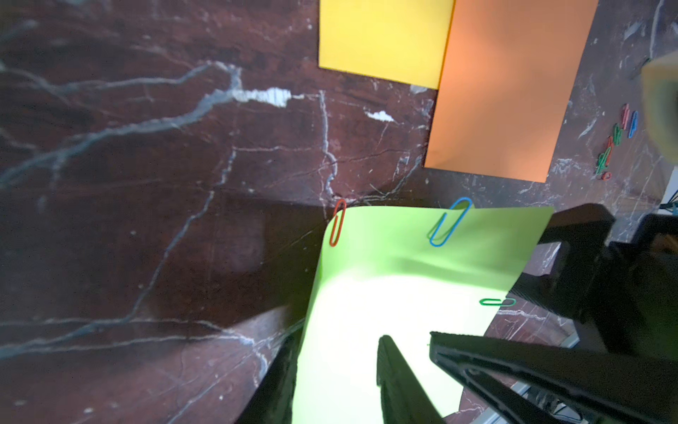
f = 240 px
Input: Scanning upward from the bottom edge of the image, which of the red paperclip at (342, 200) or the orange document at (516, 43) do you hit first?
Output: The red paperclip
Input: If the camera pans steadily, which direction, left or right, makes the orange document at (516, 43) drop out of view soonest?
Output: Left
Input: To make the orange document at (516, 43)'s bounding box enclose the red paperclip at (342, 200) as well, do you extend it on the left or right side?
Output: Left
Input: If y grows downward from the top of the photo, does the orange document at (516, 43) have a smaller y than the red paperclip at (342, 200)?
Output: Yes
